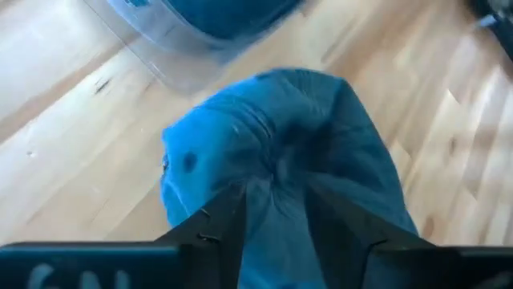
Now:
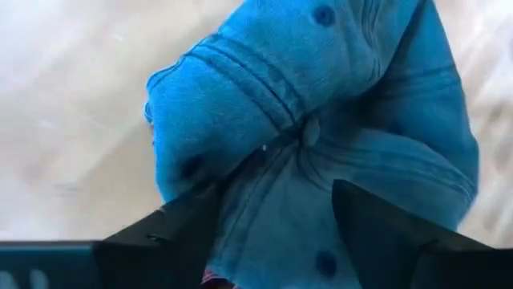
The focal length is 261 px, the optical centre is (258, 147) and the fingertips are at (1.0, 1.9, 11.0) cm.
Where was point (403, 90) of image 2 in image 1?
[342, 140]
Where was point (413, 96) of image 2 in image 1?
[348, 145]
